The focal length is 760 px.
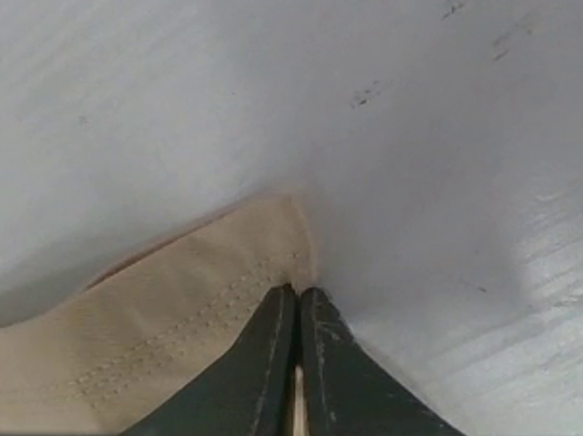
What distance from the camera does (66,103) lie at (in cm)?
14.5

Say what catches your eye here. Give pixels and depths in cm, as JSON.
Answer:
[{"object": "tan cloth", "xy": [130, 350], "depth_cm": 15.9}]

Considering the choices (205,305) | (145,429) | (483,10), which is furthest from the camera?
(205,305)

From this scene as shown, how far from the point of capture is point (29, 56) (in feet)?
0.468

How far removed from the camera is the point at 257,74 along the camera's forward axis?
0.136m

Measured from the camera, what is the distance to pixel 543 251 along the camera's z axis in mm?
139

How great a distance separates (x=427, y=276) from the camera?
0.145 m

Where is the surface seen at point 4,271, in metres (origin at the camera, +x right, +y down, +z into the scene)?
(-0.062, 0.011, 0.162)

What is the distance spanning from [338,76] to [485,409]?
74 millimetres

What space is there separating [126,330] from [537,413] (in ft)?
0.283

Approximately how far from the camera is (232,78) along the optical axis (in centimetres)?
13.7

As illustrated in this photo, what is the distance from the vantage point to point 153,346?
158mm

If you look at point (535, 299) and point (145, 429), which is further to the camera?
point (535, 299)

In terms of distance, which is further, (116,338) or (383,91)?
(116,338)

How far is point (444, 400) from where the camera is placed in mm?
154

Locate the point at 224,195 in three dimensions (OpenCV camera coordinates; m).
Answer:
(-0.013, -0.004, 0.146)

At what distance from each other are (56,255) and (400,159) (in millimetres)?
75

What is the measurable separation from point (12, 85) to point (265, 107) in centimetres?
5.0
